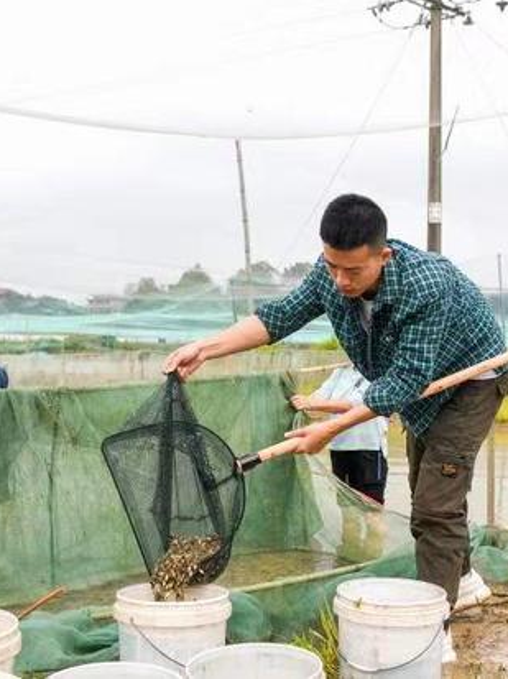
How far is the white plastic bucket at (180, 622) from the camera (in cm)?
306.4
